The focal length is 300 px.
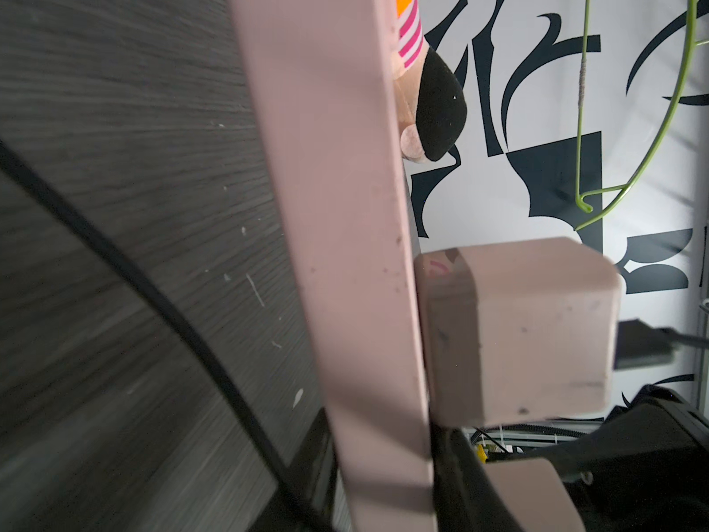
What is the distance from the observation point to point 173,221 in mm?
104

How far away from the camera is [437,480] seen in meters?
0.07

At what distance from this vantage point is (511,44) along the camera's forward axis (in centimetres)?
39.7

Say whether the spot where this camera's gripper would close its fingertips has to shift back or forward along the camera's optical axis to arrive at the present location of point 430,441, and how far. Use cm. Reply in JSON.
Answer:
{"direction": "back", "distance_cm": 1.8}

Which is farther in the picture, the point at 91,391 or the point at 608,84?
the point at 608,84

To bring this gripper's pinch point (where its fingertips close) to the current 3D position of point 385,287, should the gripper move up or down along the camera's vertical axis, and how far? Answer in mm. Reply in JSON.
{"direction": "up", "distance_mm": 43}

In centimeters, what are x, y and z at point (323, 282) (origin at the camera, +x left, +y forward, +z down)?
(0.6, 6.1, 0.3)

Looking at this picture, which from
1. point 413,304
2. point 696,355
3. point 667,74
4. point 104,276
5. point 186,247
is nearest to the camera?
point 413,304

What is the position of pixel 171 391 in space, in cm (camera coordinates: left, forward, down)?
(5.6, 9.8, 3.6)

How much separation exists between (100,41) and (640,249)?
62.4 centimetres

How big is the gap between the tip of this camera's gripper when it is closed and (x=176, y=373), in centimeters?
6.6

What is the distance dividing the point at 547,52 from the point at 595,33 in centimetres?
5.8

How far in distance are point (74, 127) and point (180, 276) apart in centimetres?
4.5

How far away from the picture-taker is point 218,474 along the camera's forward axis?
0.11 metres

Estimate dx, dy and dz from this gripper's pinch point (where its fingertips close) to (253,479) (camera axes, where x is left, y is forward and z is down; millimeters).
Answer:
(48, 27, 31)

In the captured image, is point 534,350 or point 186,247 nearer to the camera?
point 534,350

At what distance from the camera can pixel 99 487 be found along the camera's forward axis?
0.260 ft

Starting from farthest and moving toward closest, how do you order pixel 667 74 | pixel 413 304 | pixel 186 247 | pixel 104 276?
1. pixel 667 74
2. pixel 186 247
3. pixel 104 276
4. pixel 413 304

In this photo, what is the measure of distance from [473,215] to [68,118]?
0.51 m

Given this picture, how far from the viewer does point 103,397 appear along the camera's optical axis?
8.2 cm

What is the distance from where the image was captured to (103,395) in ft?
0.27

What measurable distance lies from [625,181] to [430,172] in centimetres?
28.7

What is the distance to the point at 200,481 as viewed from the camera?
0.10m

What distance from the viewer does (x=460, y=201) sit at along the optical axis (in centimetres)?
49.7

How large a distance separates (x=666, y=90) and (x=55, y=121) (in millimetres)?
593

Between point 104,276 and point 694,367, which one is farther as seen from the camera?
point 694,367

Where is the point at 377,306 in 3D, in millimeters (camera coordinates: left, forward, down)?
(-5, 62, 8)
